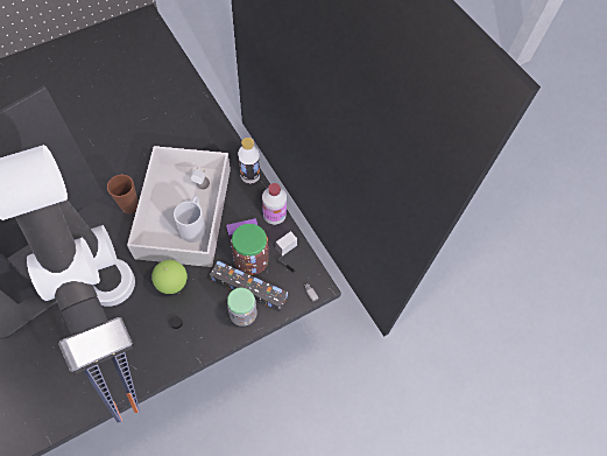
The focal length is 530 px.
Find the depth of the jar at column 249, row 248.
about 4.0 ft
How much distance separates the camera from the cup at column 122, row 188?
about 4.5 ft
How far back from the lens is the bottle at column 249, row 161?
about 4.5 ft
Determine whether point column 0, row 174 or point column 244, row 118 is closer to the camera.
point column 0, row 174
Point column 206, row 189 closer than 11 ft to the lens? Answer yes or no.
yes
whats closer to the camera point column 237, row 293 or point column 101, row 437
point column 237, row 293
